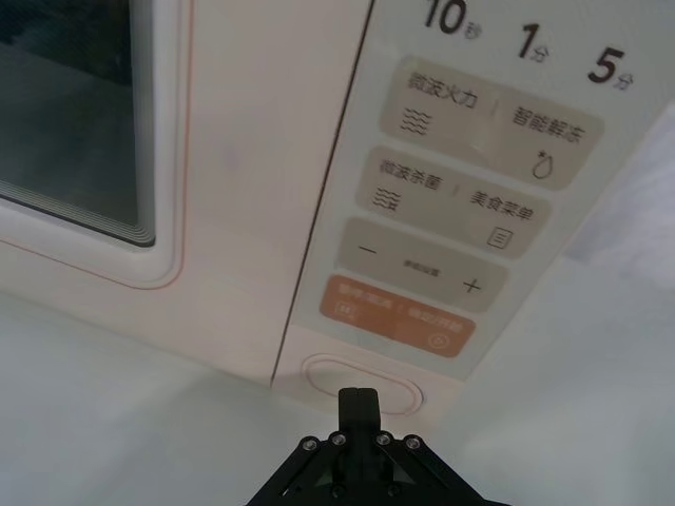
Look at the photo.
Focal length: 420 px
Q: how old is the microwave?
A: Can't tell the microwave's age from a photo.
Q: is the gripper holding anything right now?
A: No, nothing visible in it
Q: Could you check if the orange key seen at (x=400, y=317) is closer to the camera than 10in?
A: Yes
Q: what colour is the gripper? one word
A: Black
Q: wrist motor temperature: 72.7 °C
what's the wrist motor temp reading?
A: 72.7 °C
